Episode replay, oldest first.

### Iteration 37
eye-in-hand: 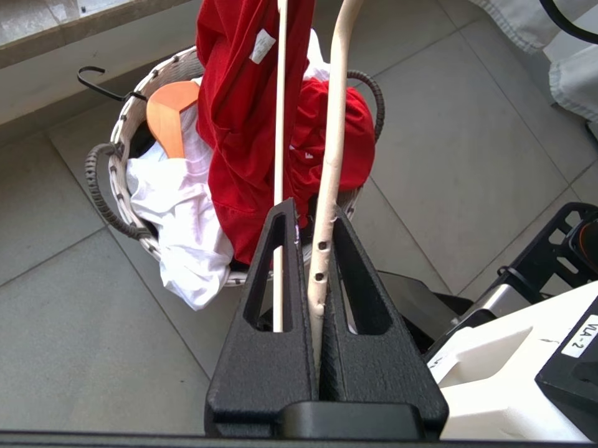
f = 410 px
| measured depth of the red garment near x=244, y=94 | 39.8 centimetres |
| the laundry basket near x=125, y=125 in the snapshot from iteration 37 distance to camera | 53.8 centimetres |

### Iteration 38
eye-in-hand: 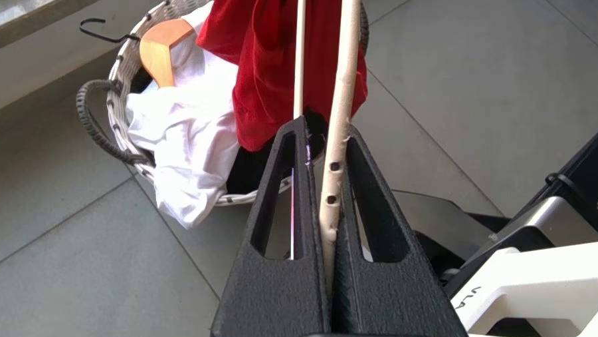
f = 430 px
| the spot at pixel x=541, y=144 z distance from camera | 108.5 centimetres |
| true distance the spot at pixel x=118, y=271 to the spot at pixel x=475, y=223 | 66.5 centimetres |
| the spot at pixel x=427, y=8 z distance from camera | 116.1 centimetres |
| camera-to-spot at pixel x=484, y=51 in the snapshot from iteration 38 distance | 114.5 centimetres |
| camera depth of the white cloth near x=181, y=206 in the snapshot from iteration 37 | 52.7 centimetres |
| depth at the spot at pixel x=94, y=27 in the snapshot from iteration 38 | 82.5 centimetres |
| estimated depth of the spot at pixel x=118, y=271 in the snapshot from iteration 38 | 84.8 centimetres |
